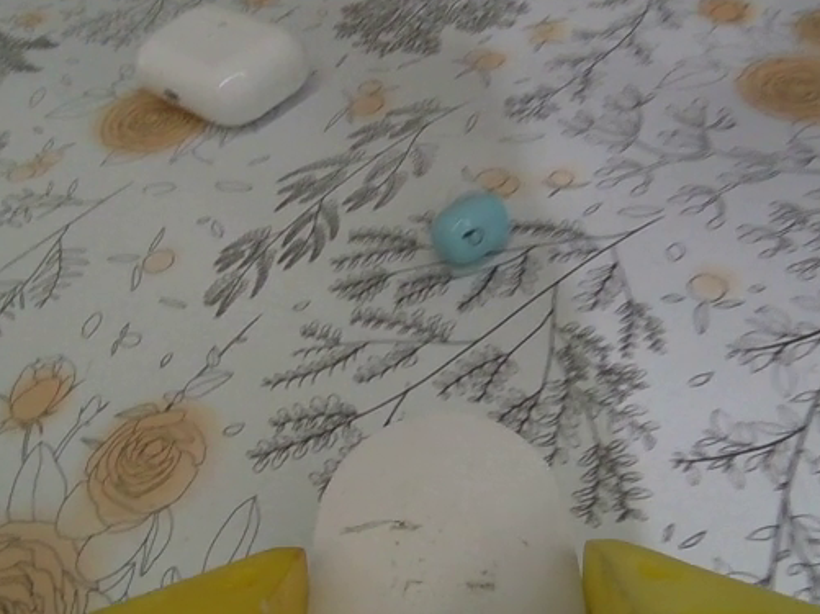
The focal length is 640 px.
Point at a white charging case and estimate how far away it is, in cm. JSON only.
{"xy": [226, 64], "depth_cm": 20.7}
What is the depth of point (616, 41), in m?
0.231
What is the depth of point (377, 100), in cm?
22.2
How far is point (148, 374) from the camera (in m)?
0.157
